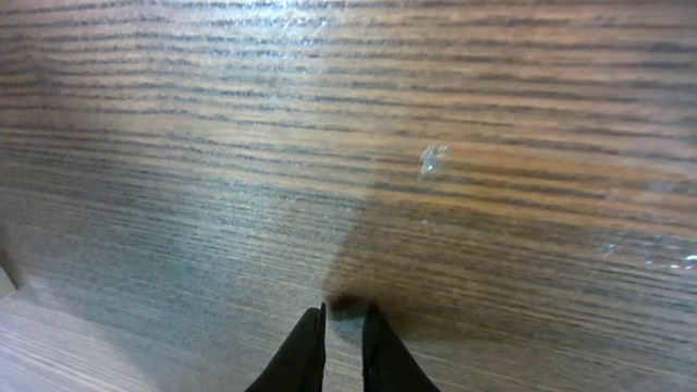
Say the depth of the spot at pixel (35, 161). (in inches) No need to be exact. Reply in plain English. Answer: In this image, the depth of the spot at pixel (35, 161) is roughly 4 inches.
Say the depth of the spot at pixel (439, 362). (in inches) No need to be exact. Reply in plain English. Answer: In this image, the depth of the spot at pixel (439, 362) is roughly 4 inches.
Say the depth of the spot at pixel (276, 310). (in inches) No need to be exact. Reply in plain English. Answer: In this image, the depth of the spot at pixel (276, 310) is roughly 4 inches.
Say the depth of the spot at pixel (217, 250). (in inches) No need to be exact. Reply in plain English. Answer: In this image, the depth of the spot at pixel (217, 250) is roughly 4 inches.
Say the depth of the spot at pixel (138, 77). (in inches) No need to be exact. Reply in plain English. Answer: In this image, the depth of the spot at pixel (138, 77) is roughly 3 inches.
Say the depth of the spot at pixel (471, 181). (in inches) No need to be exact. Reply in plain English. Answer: In this image, the depth of the spot at pixel (471, 181) is roughly 3 inches.
